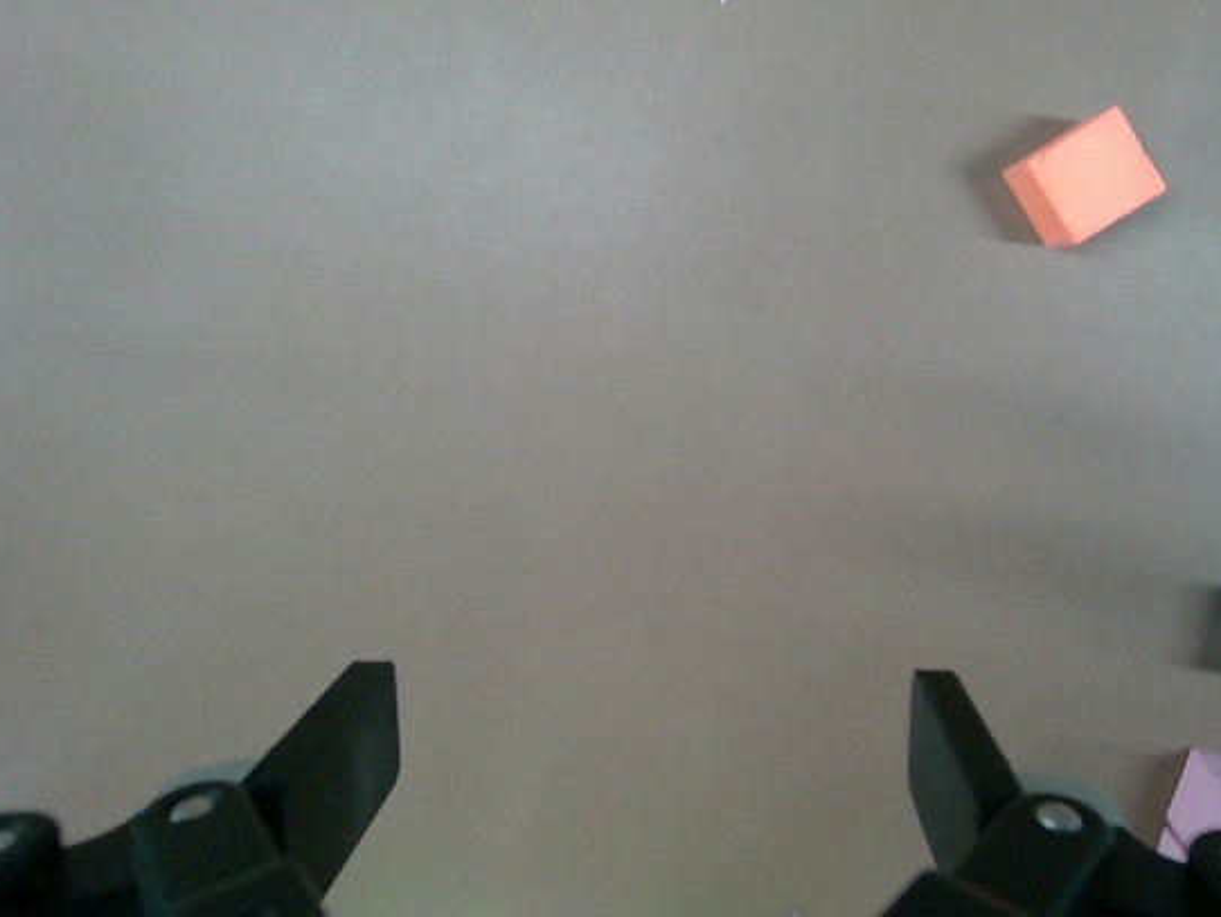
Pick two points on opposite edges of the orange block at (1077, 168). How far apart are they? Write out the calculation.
Actual span ≈ 6.1 cm
Opposite edges: (1059, 138), (1110, 223)
Apparent span = √((1110 − 1059)² + (223 − 138)²) = 99 px
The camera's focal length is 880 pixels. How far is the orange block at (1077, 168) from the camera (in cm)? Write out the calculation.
Depth = focal length × actual span / apparent span = 880 × 6.1 / 99 = 54.2 cm
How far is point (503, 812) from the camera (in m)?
0.68
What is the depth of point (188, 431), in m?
0.66
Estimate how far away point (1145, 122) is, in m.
0.58
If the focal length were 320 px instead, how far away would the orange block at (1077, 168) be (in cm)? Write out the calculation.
Depth = focal length × actual span / apparent span = 320 × 6.1 / 99 = 19.7 cm
